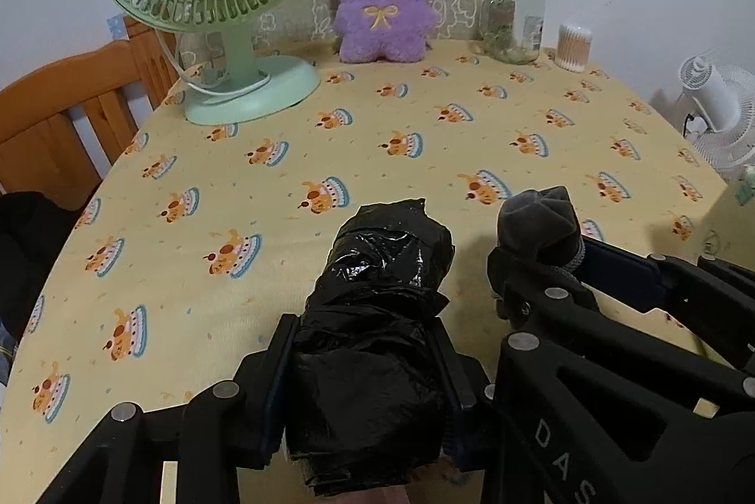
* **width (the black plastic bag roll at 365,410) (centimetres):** 3.9
